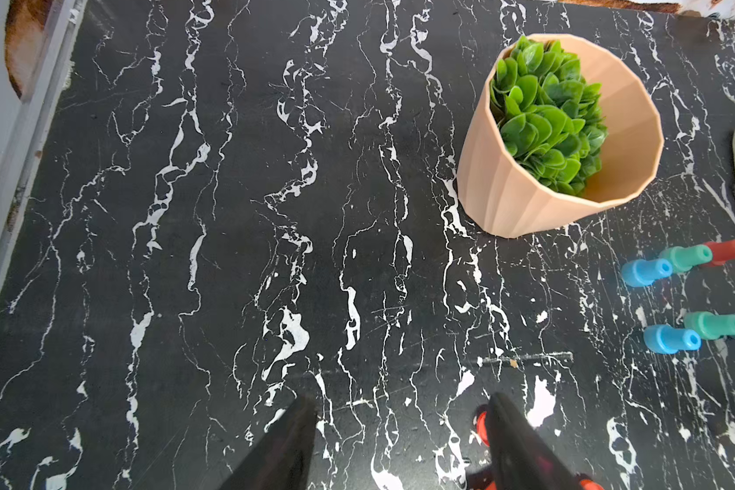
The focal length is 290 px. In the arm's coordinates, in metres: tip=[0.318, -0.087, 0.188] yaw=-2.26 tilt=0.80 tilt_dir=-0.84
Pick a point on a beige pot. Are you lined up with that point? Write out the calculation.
Beige pot: at (505, 201)
Spot straight below the gripper: (375, 370)
Error right in the picture ≈ 0.091 m
Error up in the picture ≈ 0.116 m
Picture right, in the arm's axes = (cos(yaw), sin(yaw)) = (cos(-2.26), sin(-2.26)) = (-0.636, -0.772)
Picture up, in the arm's axes = (-sin(yaw), cos(yaw)) = (0.772, -0.636)
Move = error right × picture right + error up × picture up = 0.091 × (-0.636, -0.772) + 0.116 × (0.772, -0.636) = (0.032, -0.144) m
Target = tip + move = (0.318, -0.087) + (0.032, -0.144) = (0.350, -0.231) m
Distance to move = √(0.032² + (-0.144)²) = 0.148 m
Lined up (within 0.02 m)? 0.148 ≥ 0.02, so no
